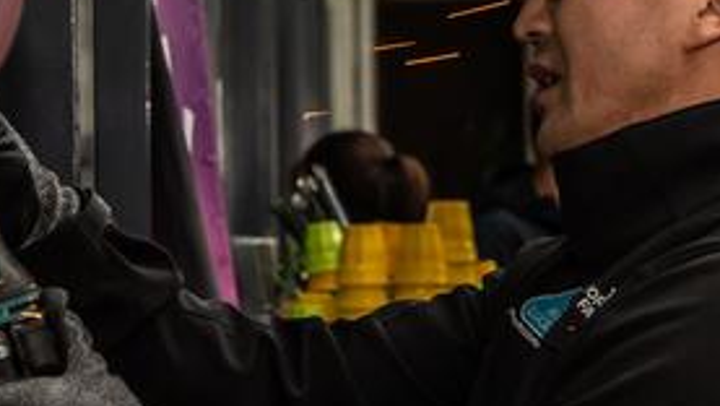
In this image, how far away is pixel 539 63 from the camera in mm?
2301

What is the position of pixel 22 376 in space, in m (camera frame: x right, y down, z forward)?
(-0.32, 0.17, 2.00)

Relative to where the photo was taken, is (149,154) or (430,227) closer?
(149,154)

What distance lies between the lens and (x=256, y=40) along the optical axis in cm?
723

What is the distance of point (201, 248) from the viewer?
125 inches

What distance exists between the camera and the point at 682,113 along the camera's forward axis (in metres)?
2.17

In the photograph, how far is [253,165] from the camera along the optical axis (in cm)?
709

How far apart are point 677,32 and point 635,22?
0.15 feet

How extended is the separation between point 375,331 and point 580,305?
0.55 meters

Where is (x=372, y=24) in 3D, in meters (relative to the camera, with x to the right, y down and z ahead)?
(0.12, -1.60, 18.81)

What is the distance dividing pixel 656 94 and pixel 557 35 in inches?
5.4

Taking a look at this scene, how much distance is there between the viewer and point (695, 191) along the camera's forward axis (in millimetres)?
2158

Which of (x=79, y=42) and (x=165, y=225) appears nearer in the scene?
(x=79, y=42)

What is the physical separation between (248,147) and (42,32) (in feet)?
15.1

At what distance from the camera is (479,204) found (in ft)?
22.2

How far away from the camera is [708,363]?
1895 mm

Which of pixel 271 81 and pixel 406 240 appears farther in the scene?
pixel 271 81

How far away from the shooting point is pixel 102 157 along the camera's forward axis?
2.84 metres

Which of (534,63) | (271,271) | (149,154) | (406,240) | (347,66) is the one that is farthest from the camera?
(347,66)

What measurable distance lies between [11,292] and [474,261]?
3.07m

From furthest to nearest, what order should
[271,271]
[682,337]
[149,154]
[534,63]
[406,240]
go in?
[271,271] → [406,240] → [149,154] → [534,63] → [682,337]

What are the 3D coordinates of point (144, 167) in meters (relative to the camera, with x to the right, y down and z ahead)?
(-0.30, -0.05, 2.87)

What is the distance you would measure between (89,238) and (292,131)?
729 centimetres
